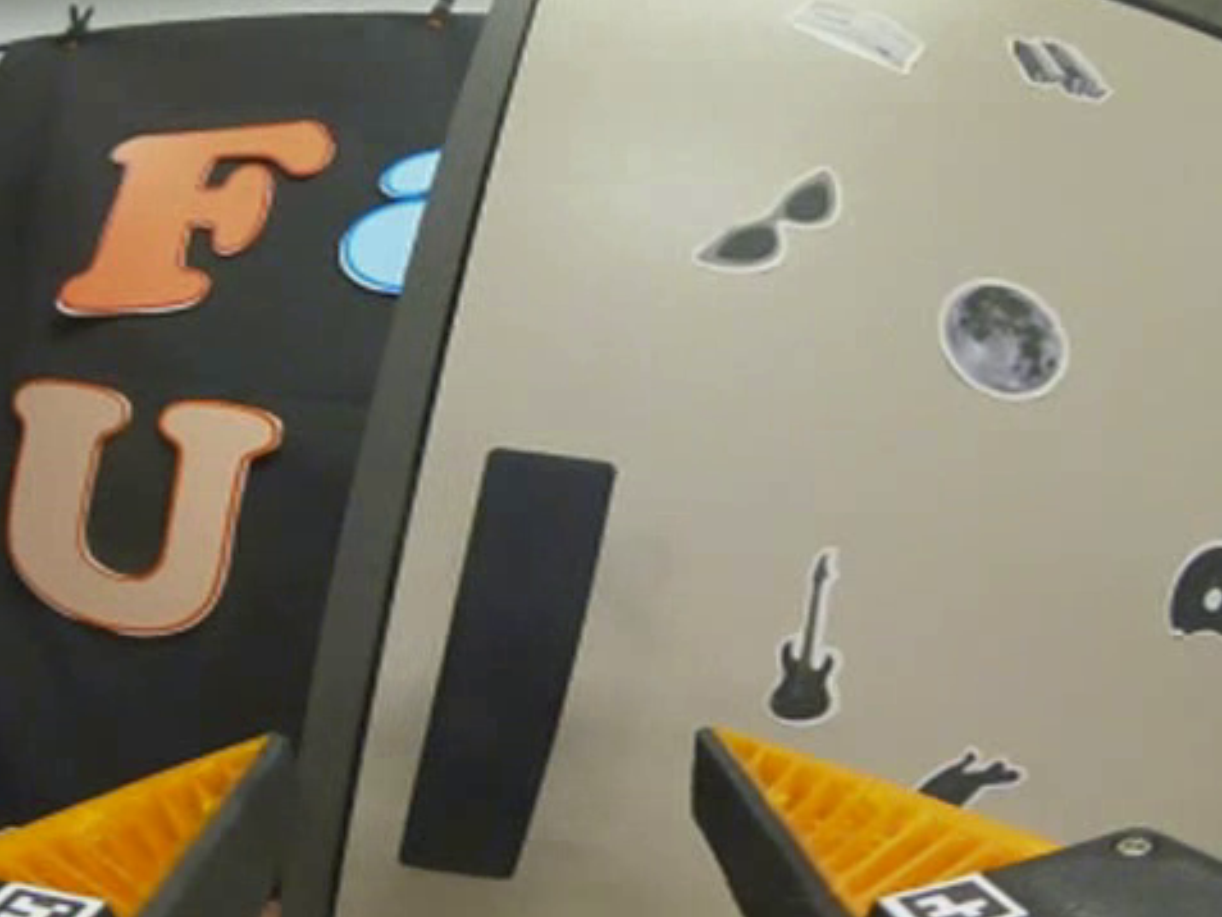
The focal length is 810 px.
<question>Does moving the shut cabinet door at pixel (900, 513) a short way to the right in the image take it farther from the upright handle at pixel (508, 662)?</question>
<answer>yes</answer>
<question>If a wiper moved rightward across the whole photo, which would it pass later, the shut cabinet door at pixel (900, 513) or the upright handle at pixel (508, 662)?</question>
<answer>the shut cabinet door</answer>
